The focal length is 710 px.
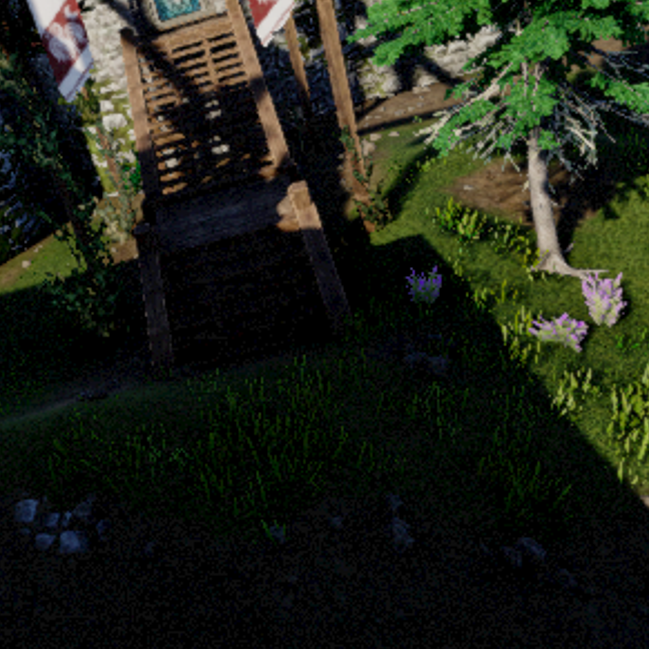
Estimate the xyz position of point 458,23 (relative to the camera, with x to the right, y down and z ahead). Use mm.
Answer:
(1964, -4579, 10766)

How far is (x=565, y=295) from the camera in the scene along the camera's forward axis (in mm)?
12710

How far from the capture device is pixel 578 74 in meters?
22.4

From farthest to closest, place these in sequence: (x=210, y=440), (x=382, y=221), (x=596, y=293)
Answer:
(x=382, y=221), (x=596, y=293), (x=210, y=440)

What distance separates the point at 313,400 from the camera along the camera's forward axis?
972 cm

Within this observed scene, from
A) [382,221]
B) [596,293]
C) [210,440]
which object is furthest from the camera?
[382,221]

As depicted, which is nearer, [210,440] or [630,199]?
[210,440]

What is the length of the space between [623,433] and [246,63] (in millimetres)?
12055

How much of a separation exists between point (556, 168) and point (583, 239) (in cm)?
296

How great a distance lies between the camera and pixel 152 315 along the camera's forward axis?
12196mm

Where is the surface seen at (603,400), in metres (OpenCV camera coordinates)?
(3.41, 0.85, 10.15)

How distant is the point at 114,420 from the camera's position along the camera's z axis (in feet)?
30.1

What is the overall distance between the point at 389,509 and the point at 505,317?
4378 millimetres

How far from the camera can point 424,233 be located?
562 inches

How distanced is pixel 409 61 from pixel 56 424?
66.4 feet

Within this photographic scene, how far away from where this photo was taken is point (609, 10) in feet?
32.6

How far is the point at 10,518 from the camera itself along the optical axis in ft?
24.9

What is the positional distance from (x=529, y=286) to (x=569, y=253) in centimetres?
153

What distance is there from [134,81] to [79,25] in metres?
5.83

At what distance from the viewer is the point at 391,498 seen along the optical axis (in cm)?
813

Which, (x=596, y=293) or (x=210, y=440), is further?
(x=596, y=293)

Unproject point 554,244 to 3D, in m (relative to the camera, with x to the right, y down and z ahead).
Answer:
(3.84, -1.51, 13.26)
